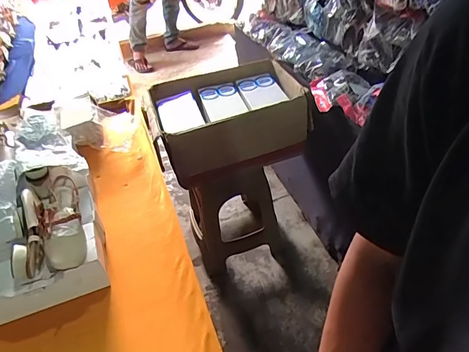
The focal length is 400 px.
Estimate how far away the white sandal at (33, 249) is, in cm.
86.3
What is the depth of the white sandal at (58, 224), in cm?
89.0
